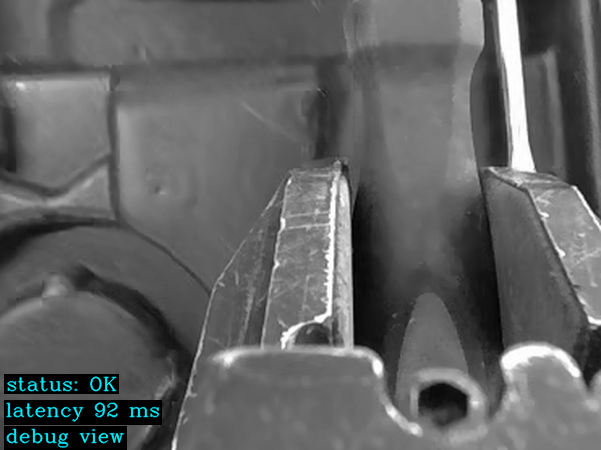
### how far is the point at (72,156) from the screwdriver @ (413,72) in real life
2.1 inches

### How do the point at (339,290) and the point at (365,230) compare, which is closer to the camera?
the point at (339,290)

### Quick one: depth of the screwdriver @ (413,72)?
3.4 inches

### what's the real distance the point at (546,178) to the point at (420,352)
1.2 inches

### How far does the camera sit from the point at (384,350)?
3.3 inches

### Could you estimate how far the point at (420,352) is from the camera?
3.1 inches

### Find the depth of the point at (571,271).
2.5 inches

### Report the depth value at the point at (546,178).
3.3 inches

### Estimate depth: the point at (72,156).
4.0 inches

